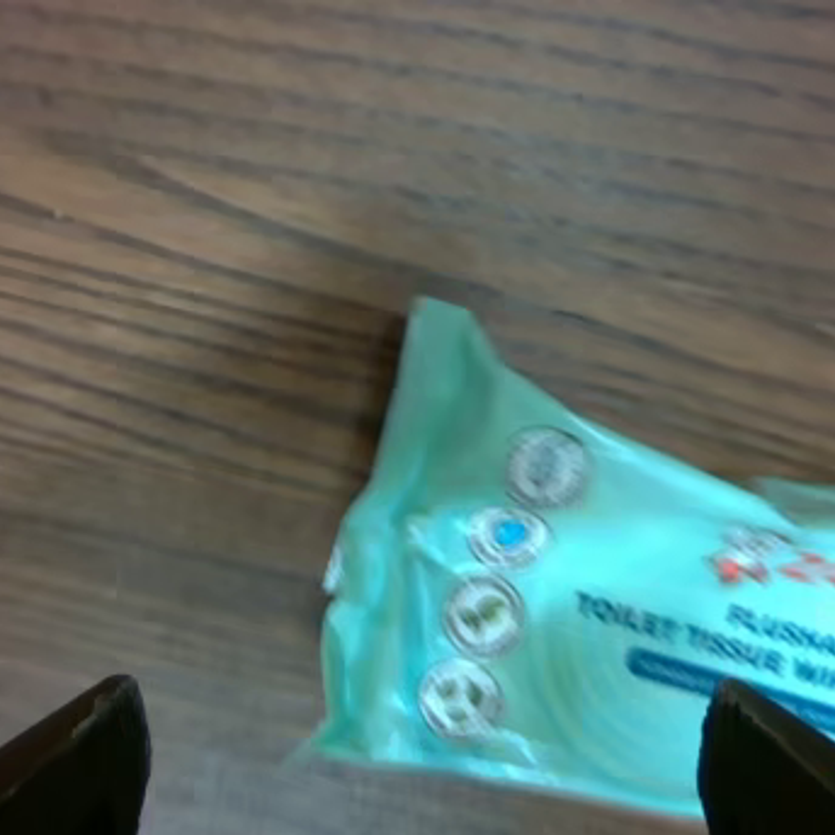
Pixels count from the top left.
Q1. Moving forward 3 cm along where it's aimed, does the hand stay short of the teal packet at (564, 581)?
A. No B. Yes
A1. B.

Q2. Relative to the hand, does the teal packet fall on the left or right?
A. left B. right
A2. B.

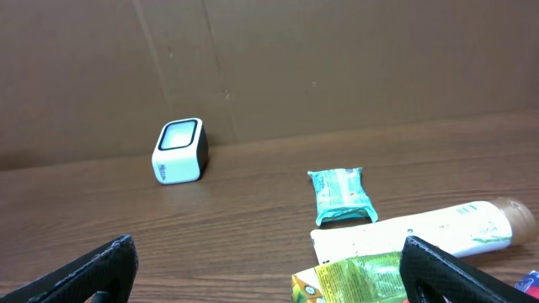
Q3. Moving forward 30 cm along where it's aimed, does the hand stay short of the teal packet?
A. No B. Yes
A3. A.

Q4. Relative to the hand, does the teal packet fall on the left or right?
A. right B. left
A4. A.

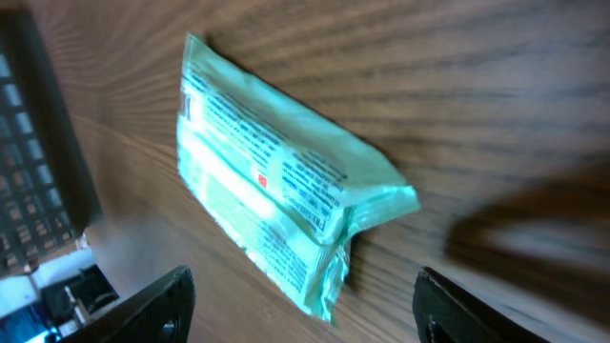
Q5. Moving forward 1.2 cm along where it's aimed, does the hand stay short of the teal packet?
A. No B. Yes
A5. B.

